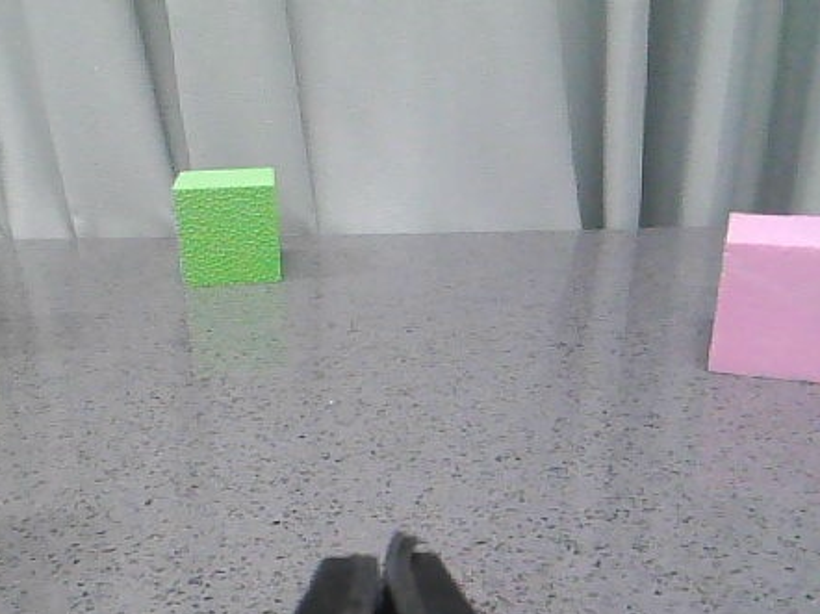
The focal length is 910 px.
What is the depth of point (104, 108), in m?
0.66
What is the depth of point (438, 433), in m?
0.36
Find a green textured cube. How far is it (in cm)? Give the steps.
Pixel: (225, 208)
Opposite edges: (224, 171), (230, 282)
Size in the image = sqrt((230 - 224)^2 + (282 - 171)^2) = 111 px
Real size: about 6.9 cm
Distance from the camera = focal length * real size / size in the image = 910 * 6.9 / 111 = 56.6 cm
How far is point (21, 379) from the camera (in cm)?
42.9
